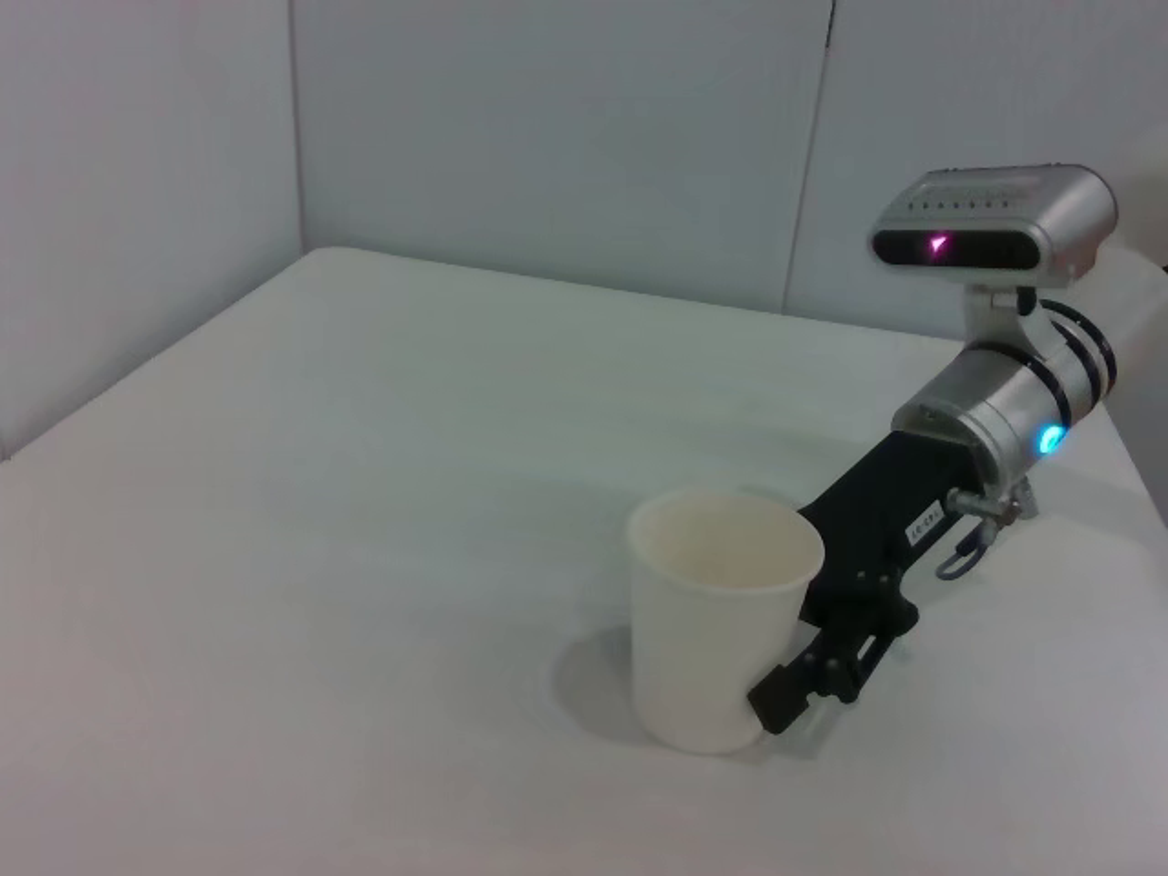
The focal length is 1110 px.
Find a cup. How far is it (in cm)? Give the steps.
Location: (727, 564)
Edges: (726, 493), (726, 750)
Apparent size = 750 - 493 = 257 px
True size ≈ 9.8 cm
Distance from the camera = focal length · true size / apparent size = 1110 · 9.8 / 257 = 42.3 cm
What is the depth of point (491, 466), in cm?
60.4
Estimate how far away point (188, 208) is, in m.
0.73
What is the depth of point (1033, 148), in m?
0.76
